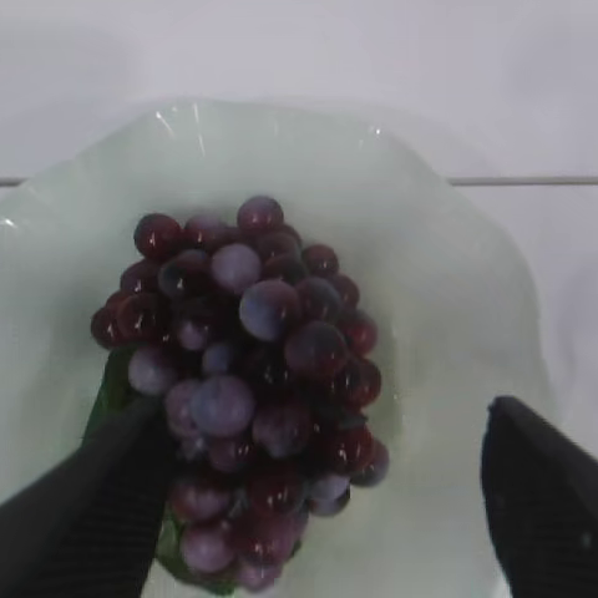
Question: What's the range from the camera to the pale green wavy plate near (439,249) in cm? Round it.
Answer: 24

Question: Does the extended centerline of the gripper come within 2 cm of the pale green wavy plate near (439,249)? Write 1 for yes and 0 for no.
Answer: 0

